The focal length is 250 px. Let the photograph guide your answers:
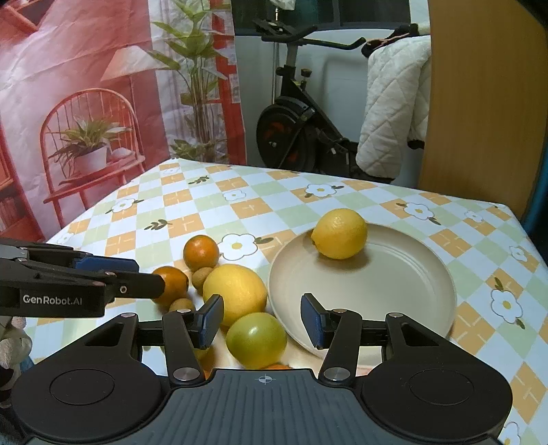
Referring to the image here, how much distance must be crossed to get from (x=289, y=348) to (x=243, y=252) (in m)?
0.148

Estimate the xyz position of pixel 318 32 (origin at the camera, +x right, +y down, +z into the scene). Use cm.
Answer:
(30.7, -116.8, 106.5)

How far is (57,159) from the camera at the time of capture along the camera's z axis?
68.5 centimetres

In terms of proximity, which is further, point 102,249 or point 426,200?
point 426,200

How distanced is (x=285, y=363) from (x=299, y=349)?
0.059 ft

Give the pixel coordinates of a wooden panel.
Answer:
(479,102)

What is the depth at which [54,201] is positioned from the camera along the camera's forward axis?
740 millimetres

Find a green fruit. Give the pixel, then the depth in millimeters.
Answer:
[257, 338], 177 millimeters

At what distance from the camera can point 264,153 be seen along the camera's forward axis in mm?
1483

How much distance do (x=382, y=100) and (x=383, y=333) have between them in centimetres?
78.9

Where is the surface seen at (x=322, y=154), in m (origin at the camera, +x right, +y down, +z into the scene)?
(0.295, -0.432, 1.218)

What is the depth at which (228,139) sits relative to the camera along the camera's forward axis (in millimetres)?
1132

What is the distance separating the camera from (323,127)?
108.8 centimetres

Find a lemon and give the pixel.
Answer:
(339, 234)

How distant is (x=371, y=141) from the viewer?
0.723 m

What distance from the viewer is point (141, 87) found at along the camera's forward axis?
2.550 feet

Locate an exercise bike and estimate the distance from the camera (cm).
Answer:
(294, 137), 121.5 cm

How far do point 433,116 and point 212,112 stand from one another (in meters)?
0.888

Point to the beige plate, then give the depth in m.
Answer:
(404, 293), 0.233 m

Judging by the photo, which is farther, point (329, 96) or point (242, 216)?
point (329, 96)

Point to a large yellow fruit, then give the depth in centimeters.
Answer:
(234,292), 20.8 centimeters

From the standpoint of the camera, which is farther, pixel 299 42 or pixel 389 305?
pixel 299 42

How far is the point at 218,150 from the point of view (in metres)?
1.126
